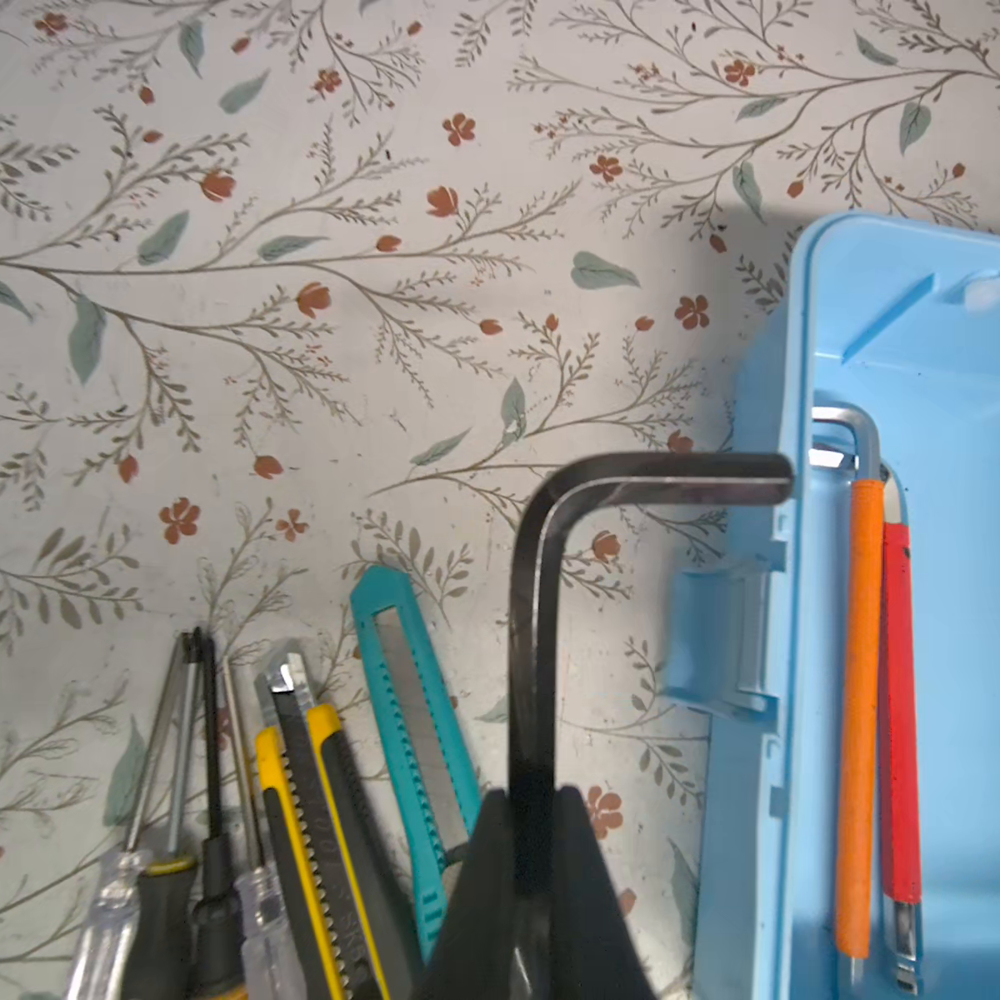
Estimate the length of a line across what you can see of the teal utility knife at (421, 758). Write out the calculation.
True size ~ 2.9 cm
Opposite edges: (388, 765), (466, 749)
Apparent size = sqrt((466 - 388)**2 + (765 - 749)**2) = 80 px
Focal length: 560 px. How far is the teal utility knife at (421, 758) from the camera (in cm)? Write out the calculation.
Depth = focal length * true size / apparent size = 560 * 2.9 / 80 = 20.3 cm
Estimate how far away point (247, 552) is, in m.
0.227
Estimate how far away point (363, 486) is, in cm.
23.5
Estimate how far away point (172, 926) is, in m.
0.185
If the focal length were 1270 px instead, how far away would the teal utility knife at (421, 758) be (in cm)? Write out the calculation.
Depth = focal length * true size / apparent size = 1270 * 2.9 / 80 = 46.0 cm
